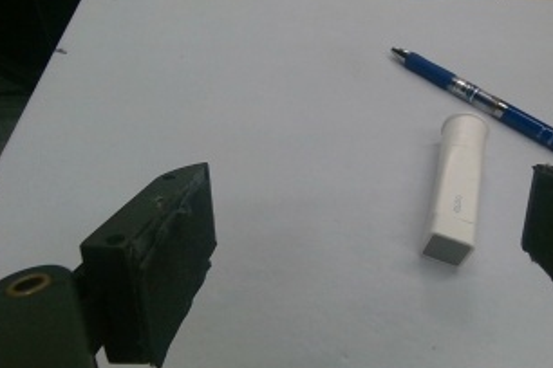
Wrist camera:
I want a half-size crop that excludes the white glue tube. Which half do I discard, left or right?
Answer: Right.
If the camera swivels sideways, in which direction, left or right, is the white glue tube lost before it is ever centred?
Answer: Left.
